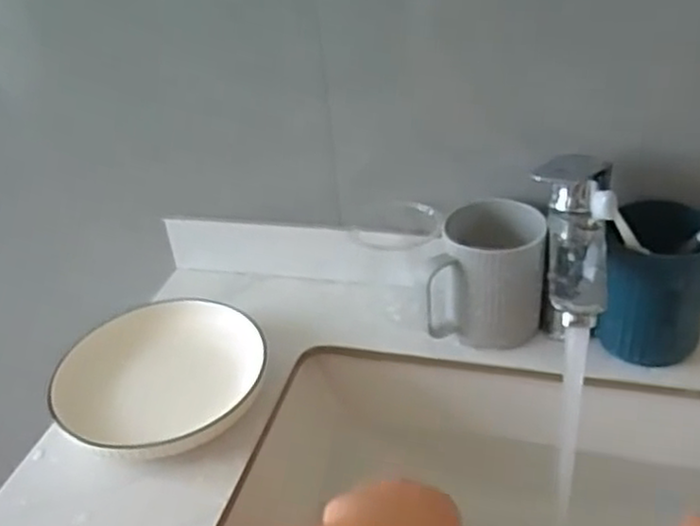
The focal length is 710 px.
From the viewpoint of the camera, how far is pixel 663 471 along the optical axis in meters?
0.59

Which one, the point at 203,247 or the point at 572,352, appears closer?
the point at 572,352

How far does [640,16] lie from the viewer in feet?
1.94

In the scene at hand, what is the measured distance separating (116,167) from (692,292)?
2.27 meters

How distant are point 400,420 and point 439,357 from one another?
69mm

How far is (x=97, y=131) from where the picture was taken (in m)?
2.48

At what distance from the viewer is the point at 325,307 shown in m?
0.68

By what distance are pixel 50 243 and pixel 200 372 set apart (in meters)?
2.03

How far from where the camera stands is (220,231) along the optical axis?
73.3cm

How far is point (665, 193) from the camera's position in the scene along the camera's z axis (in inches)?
22.50

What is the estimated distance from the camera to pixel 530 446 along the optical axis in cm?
62.9

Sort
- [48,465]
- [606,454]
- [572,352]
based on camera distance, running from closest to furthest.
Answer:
[572,352], [48,465], [606,454]

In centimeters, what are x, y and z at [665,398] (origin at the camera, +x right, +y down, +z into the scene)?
(25.6, 11.0, 59.1)

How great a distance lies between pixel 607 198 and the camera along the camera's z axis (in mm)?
494

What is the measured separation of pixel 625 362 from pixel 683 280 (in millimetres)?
83

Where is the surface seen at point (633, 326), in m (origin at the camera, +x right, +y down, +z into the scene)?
(0.217, 0.049, 0.556)

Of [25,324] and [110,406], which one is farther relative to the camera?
[25,324]

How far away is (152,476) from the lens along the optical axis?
523 millimetres

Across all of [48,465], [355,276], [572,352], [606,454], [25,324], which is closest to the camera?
[572,352]

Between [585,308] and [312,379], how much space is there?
0.27 m

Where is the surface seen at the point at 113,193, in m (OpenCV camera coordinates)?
(-0.857, -0.252, 2.549)

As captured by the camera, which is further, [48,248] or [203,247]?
[48,248]

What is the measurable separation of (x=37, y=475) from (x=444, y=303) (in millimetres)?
358
